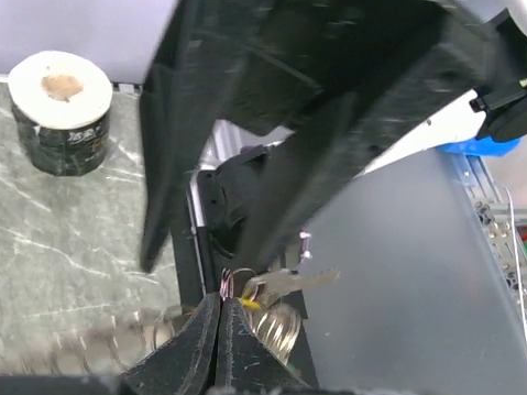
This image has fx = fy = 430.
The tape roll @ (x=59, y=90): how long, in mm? 134 millimetres
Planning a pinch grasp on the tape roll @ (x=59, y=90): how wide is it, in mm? 95 millimetres
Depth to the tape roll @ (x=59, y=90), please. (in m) 0.443 metres
